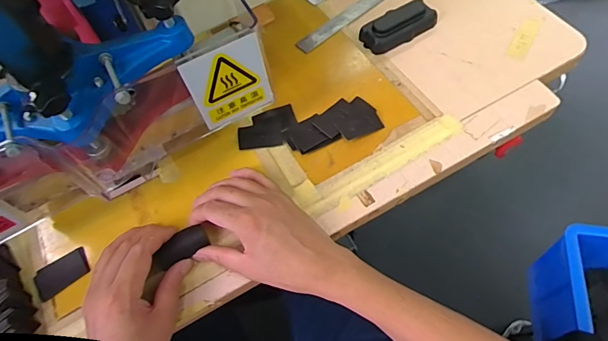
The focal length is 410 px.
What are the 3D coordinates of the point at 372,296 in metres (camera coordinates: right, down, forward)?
(0.068, 0.125, 0.401)

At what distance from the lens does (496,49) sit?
21.56 inches

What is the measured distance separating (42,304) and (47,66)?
25.1 cm

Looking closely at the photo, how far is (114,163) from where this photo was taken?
42.5cm

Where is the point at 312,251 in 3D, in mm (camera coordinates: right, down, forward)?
(9, 80, 396)

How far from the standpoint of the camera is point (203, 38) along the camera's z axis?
48.2 cm

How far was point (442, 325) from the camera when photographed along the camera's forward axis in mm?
399

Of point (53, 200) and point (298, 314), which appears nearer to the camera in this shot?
point (53, 200)

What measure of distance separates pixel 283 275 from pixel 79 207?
265 millimetres

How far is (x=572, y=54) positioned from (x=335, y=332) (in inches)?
19.96

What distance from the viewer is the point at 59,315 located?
1.393 feet

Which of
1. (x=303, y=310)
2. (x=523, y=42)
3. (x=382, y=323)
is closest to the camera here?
(x=382, y=323)

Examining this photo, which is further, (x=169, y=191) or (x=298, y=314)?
(x=298, y=314)

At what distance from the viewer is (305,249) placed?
15.52 inches

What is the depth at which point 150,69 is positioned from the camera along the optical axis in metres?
0.405

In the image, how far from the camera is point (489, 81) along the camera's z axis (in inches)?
20.62

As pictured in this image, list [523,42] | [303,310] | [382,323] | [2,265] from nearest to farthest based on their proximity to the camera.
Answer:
[382,323] → [2,265] → [523,42] → [303,310]

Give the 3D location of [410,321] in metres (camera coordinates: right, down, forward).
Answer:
(0.105, 0.148, 0.399)

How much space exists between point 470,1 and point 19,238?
66.9 centimetres

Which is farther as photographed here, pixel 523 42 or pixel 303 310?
pixel 303 310

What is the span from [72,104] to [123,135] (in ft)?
0.232

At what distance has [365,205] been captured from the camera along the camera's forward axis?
0.459 meters

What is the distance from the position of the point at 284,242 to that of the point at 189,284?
4.91 inches
